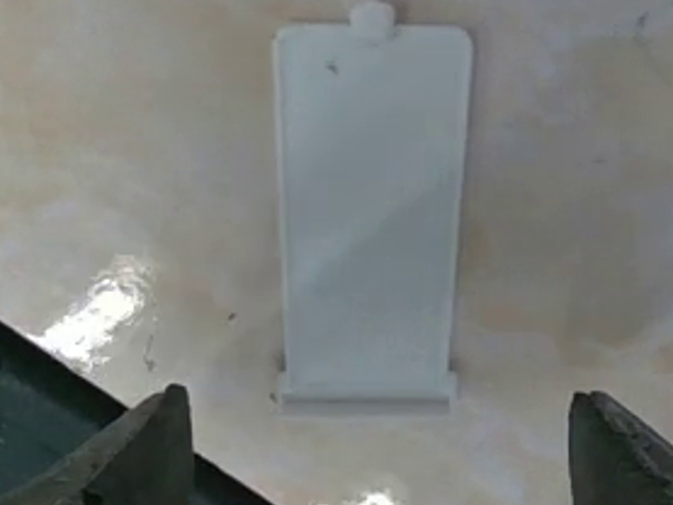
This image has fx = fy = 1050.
The distance from the camera to the surface at (637, 472) is 0.107 m.
Measured from the camera, the surface at (484, 321) is 0.151 m away.
Seen from the camera, the surface at (385, 331) lies at a depth of 0.153 m.
From the lens, the surface at (584, 377) is about 0.157 m away.
The camera's distance to the surface at (662, 321) comes out to 0.150 m.
Looking through the camera, the surface at (533, 224) is about 0.142 m away.
Measured in 3D, the distance from the surface at (484, 321) to the surface at (662, 321) is 0.026 m.
